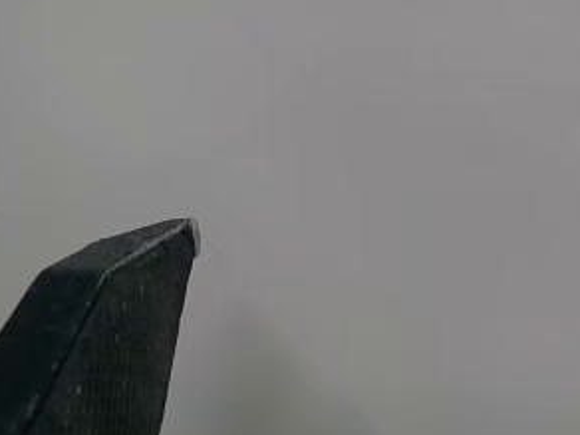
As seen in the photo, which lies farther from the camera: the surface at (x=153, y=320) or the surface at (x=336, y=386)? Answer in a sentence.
It would be the surface at (x=336, y=386).
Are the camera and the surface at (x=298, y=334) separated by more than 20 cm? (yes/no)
No
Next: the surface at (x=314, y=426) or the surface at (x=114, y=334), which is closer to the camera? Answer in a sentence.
The surface at (x=114, y=334) is closer.
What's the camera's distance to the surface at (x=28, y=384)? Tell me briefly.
Estimated at 6.9 cm.
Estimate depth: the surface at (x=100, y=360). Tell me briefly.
Somewhere near 7.5 cm.
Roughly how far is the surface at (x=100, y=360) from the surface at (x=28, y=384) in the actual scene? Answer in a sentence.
They're about 0.8 cm apart.
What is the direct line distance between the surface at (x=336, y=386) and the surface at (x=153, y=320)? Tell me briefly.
Estimated: 4.7 cm.
